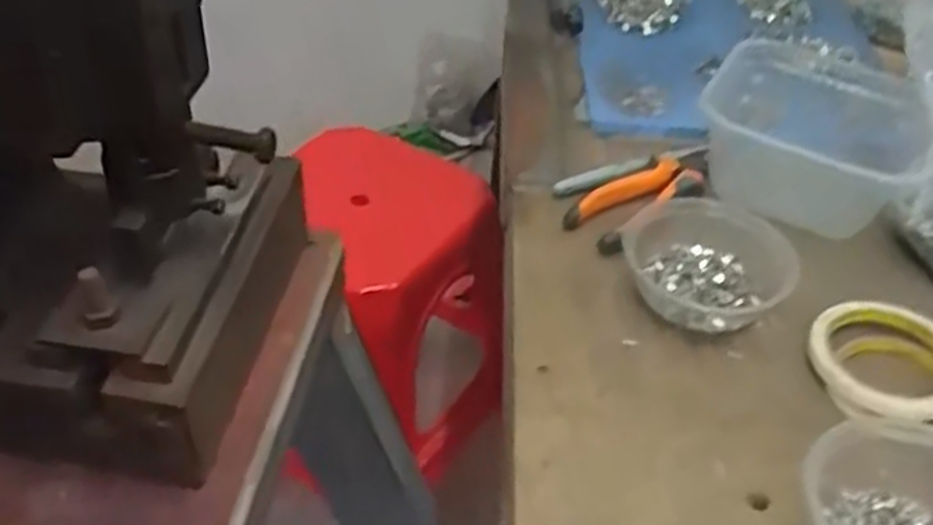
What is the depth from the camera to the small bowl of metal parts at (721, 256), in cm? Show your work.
Opposite edges: (626, 262), (799, 262)
Real size across the view ≈ 12.1 cm
Size in the image = 799 - 626 = 173 px
Focal length ≈ 880 px
Distance from the camera = focal length * real size / size in the image = 880 * 12.1 / 173 = 61.5 cm
